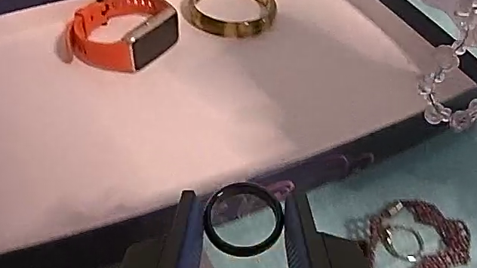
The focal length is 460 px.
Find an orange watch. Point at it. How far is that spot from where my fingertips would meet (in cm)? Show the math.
Where the fingertips would meet: pixel (239, 206), depth ~ 13.1 cm
Orange watch: pixel (150, 39), depth ~ 26.5 cm
Ahead = object depth - fingertip depth = 26.5 - 13.1 = 13.4 cm
Right of the fingertips ~ -5.2 cm
Down from the fingertips ~ -6.2 cm
Straight-line distance = sqrt(ahead**2 + right**2 + down**2) = sqrt(13.4**2 + (-5.2)**2 + (-6.2)**2) = 15.7 cm
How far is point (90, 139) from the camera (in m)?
0.226
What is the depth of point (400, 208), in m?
0.211
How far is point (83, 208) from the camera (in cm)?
19.6
